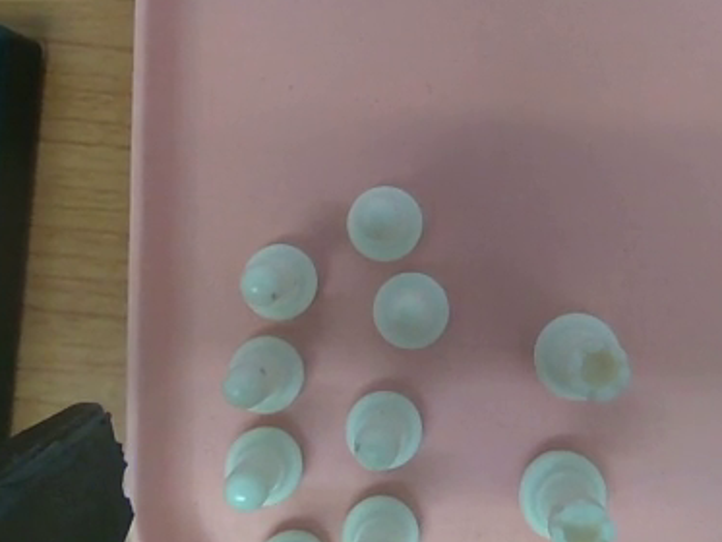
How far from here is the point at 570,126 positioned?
0.160 m

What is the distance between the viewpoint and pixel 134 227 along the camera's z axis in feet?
0.524

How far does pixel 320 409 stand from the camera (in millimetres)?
166

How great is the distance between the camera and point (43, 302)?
176 mm

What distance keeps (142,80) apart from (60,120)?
0.093 feet

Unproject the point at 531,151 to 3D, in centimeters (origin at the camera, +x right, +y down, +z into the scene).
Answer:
(3.7, -2.6, 16.1)

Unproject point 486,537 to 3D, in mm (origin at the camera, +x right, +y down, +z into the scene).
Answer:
(26, 55, 162)

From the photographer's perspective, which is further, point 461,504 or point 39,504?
point 461,504

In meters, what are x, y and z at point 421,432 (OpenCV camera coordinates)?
(0.013, 0.033, 0.162)

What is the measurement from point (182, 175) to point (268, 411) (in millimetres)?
54

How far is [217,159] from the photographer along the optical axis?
16.9 cm

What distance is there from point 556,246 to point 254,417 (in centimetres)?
7.4

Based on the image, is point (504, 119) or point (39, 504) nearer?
point (39, 504)

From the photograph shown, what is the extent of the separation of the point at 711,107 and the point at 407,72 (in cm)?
6.7

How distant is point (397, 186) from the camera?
0.540ft

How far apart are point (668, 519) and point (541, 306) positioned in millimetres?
51

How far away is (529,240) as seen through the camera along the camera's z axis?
0.161 metres

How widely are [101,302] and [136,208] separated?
0.089 feet

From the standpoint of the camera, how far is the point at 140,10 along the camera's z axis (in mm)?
159

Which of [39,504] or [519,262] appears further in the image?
[519,262]

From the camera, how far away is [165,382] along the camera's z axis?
0.545 ft
